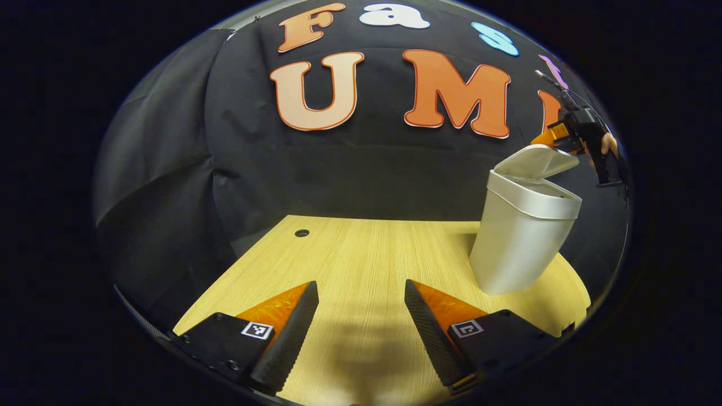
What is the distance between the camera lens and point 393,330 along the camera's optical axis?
0.264 metres

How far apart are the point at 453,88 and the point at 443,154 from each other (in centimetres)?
24.5

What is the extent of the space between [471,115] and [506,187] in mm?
308

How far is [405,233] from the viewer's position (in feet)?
1.924

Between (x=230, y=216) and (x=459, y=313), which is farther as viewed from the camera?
(x=230, y=216)

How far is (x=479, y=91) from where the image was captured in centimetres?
34.5

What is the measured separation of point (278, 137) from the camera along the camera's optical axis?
1.651 ft

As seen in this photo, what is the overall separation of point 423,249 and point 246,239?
0.668 metres

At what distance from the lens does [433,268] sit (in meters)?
0.427

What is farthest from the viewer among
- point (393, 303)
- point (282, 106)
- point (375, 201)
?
point (375, 201)

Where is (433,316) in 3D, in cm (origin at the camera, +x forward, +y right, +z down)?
(8.4, 4.4, 7.5)

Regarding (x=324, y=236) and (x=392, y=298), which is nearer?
(x=392, y=298)

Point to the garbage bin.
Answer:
[522, 237]

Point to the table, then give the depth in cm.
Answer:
(361, 254), 49.3 cm

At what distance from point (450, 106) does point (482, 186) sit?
1.060ft

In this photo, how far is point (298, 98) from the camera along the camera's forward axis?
412mm

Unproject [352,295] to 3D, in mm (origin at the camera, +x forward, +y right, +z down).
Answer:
(356, -17, 221)

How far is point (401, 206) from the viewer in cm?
61.1

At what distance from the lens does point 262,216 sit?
0.635 metres
